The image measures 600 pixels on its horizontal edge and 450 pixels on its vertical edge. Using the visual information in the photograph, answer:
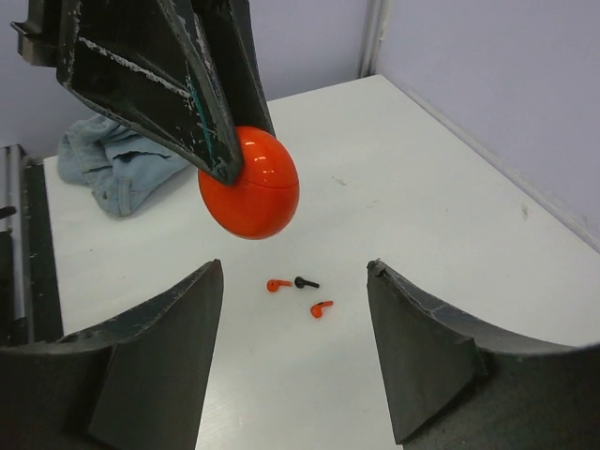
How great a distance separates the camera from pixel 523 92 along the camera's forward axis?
557mm

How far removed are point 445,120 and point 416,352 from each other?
0.714 meters

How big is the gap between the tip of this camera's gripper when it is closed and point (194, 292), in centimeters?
5.0

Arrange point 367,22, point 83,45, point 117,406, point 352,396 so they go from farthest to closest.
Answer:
point 367,22, point 352,396, point 83,45, point 117,406

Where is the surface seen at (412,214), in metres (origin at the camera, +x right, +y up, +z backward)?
(0.175, 0.019, -0.566)

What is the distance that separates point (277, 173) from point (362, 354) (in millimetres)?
337

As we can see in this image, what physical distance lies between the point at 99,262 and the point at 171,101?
42.3cm

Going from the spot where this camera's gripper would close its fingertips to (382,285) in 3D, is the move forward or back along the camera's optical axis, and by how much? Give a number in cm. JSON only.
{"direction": "back", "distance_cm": 2.7}

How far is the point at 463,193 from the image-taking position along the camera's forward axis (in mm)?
598

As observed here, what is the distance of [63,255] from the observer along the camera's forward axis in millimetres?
497

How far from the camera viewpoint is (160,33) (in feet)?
0.449

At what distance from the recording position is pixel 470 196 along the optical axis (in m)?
0.593

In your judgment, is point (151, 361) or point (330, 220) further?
point (330, 220)

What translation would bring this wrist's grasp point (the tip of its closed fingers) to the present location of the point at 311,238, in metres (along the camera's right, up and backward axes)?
(0.019, -0.001, -0.379)

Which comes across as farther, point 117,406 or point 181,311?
point 181,311

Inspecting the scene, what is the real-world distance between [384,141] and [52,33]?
0.596 meters

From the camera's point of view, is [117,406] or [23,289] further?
[23,289]

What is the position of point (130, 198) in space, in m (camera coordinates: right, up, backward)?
(-0.244, 0.040, -0.527)

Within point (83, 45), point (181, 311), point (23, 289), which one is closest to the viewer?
point (181, 311)

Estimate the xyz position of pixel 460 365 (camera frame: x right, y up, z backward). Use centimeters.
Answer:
(2.9, -2.5, -6.6)

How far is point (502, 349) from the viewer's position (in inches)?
2.48

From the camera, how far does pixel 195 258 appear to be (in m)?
0.501

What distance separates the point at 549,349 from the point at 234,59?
0.153 m

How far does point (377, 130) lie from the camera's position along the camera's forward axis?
697 mm

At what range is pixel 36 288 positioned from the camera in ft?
1.536

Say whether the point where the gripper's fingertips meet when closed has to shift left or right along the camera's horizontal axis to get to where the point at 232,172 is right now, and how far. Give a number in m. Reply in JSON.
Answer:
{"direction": "left", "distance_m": 0.025}
